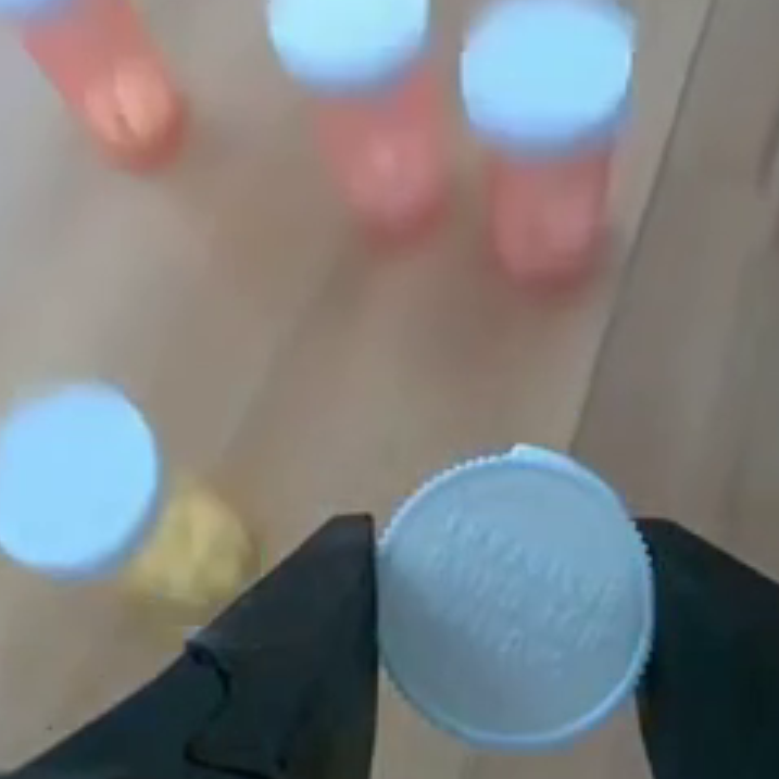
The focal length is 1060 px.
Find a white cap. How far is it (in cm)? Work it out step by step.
Pixel: (516, 555)
Endpoints: (514, 448), (514, 748)
Size in pixels = 748 − 448 = 300 px
Physical size ≈ 2.6 cm
Distance = focal length × physical size ÷ size in pixels = 1060 × 2.6 ÷ 300 = 9.2 cm
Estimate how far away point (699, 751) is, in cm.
8.5
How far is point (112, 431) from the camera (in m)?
0.152
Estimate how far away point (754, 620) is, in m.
0.081
